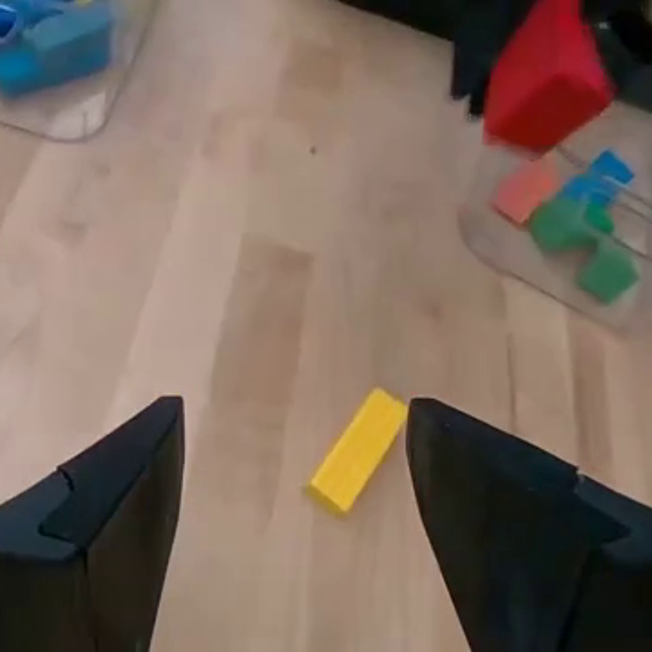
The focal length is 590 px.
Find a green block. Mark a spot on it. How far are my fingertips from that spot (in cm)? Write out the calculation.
Where the fingertips would meet: at (296, 435), depth ≈ 11.0 cm
Green block: at (609, 274), depth ≈ 41.8 cm
Forward = object depth − fingertip depth = 41.8 − 11.0 = 30.8 cm
Right of the fingertips ≈ 25.3 cm
Down from the fingertips ≈ -6.1 cm
Straight-line distance = √(forward² + right² + down²) = √(30.8² + 25.3² + (-6.1)²) = 40.3 cm
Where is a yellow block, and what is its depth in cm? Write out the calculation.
Location: (355, 455)
Edges: (339, 439), (377, 463)
Apparent size = √((377 − 339)² + (463 − 439)²) = 45 px
True size ≈ 2.4 cm
Depth = focal length × true size / apparent size = 590 × 2.4 / 45 = 31.5 cm
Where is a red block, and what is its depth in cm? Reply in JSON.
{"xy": [549, 91], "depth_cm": 18.0}
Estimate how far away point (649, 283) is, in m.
0.448
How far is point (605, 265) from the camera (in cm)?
41.7
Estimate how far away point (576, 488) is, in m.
0.069
